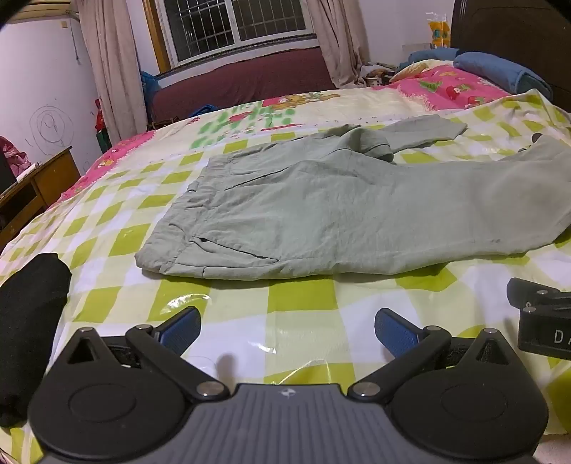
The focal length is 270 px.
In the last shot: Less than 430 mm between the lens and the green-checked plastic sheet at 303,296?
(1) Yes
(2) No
(1)

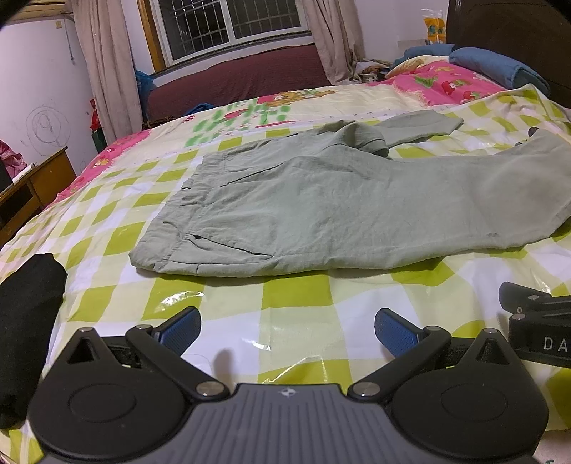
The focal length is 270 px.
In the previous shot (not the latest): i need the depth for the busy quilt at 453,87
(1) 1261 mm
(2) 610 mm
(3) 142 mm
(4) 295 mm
(2)

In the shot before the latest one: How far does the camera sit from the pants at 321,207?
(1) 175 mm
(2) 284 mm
(2)

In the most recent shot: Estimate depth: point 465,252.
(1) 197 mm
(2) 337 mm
(1)

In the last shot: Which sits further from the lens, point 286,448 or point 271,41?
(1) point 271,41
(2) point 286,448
(1)

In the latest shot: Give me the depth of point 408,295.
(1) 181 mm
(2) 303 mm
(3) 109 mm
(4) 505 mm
(1)

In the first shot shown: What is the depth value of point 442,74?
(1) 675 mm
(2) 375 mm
(1)

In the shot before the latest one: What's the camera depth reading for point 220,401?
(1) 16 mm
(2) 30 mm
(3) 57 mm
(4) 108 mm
(3)

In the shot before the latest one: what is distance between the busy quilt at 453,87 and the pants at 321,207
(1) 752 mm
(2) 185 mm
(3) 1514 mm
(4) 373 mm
(1)

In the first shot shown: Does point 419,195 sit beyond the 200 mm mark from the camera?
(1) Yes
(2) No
(1)

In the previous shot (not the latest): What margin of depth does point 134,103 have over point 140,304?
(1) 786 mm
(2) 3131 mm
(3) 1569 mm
(3)

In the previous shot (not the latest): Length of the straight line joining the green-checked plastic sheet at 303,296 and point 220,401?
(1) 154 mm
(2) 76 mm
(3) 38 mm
(1)

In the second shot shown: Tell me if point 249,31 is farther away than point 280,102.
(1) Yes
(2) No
(1)

